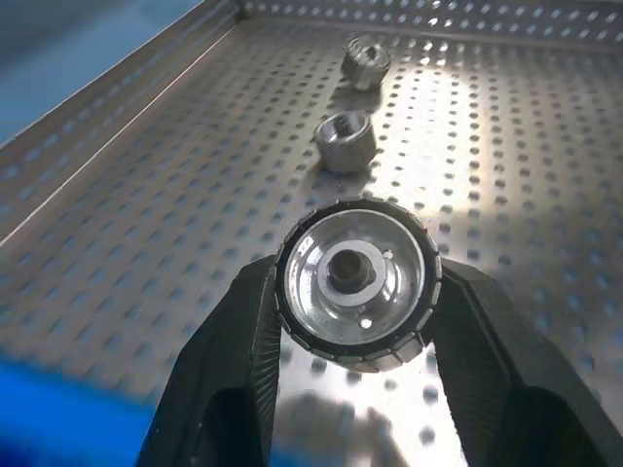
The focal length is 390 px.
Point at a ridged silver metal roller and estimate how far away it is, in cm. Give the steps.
Position in the image: (355, 284)
Endpoints: (332, 360), (381, 199)
Span in the image = √((381 − 332)² + (360 − 199)²) = 168 px
Physical span ≈ 4.0 cm
Depth = focal length × physical span / span in the image = 390 × 4.0 / 168 = 9.3 cm
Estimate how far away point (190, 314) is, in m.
0.180
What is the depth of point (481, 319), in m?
0.071
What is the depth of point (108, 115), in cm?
27.6
